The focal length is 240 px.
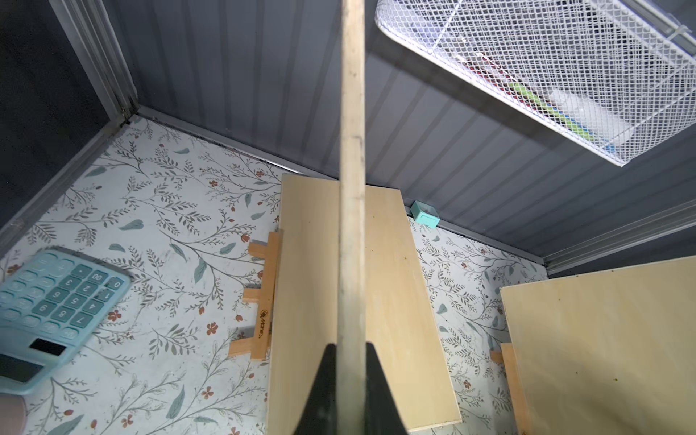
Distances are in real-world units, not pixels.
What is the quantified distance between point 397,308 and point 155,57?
0.612 metres

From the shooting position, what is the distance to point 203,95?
490 millimetres

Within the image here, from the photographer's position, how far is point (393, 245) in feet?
1.663

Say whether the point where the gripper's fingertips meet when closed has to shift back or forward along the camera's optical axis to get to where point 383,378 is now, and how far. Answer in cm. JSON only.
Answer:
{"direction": "back", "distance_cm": 2.1}

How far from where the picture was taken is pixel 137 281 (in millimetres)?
372

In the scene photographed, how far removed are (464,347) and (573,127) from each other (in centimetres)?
41.4

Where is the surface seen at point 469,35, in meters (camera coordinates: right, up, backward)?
(0.145, 0.201, -0.289)

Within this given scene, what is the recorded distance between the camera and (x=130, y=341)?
0.337m

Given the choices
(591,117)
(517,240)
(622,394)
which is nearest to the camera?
(591,117)

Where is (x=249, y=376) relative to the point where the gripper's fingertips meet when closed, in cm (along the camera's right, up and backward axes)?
(-14.8, -17.4, -27.0)

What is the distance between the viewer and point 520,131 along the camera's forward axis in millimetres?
456

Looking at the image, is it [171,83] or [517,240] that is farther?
[517,240]

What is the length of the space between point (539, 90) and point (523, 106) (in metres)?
0.053

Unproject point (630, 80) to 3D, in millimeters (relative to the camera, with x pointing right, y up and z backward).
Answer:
(348, 158, -300)

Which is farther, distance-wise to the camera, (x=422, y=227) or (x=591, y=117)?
(x=422, y=227)

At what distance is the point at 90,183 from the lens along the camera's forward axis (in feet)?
1.344

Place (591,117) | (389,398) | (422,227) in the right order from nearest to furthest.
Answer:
(389,398) → (591,117) → (422,227)

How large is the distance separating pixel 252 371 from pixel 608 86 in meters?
0.605

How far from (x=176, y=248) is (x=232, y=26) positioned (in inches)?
13.77

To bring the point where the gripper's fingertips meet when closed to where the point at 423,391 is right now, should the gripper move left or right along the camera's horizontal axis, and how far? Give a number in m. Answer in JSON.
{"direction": "right", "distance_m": 0.117}

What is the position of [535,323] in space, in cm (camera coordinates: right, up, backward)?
(36.7, -19.4, -47.6)

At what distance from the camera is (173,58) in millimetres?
440

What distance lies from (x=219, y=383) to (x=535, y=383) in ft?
1.755

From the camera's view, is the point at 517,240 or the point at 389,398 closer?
the point at 389,398

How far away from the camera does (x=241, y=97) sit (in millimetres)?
483

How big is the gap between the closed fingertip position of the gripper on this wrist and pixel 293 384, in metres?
0.312

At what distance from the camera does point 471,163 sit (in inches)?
20.69
